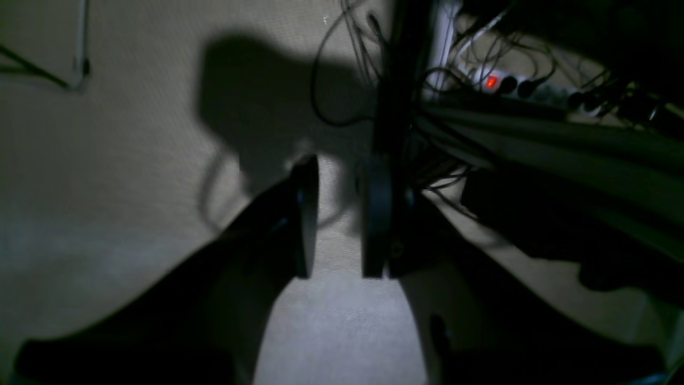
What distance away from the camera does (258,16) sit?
0.307m

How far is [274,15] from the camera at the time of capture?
307 millimetres
